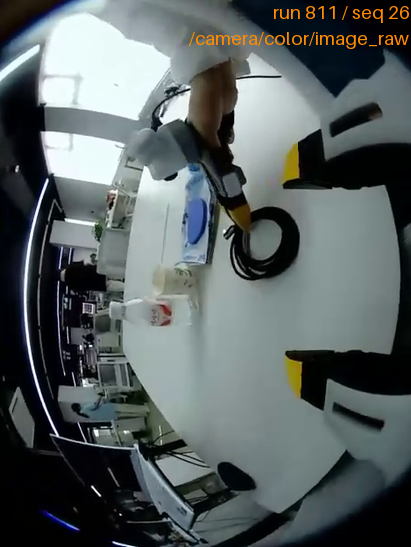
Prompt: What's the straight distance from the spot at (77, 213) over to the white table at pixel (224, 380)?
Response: The white table at pixel (224, 380) lies at a distance from the spot at (77, 213) of about 6803 millimeters.

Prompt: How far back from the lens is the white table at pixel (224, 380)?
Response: Along the camera's viewing axis, the white table at pixel (224, 380) is 293 millimeters out.

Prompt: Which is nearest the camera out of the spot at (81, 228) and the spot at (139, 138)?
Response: Of the spot at (81, 228) and the spot at (139, 138), the shallower in depth is the spot at (139, 138).

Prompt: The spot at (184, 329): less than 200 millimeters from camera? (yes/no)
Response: No

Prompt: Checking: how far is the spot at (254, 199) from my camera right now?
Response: In camera coordinates, the spot at (254, 199) has a depth of 277 millimeters.

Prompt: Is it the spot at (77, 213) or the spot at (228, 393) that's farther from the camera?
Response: Comparing how far the spot at (77, 213) and the spot at (228, 393) are from the camera, the farther is the spot at (77, 213).

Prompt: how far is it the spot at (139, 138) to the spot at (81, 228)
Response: The real-world distance between the spot at (139, 138) and the spot at (81, 228) is approximately 6050 millimeters.

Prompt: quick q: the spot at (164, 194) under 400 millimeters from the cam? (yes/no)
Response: No

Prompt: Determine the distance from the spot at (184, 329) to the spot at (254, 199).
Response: The vector from the spot at (184, 329) to the spot at (254, 199) has a length of 319 millimeters.

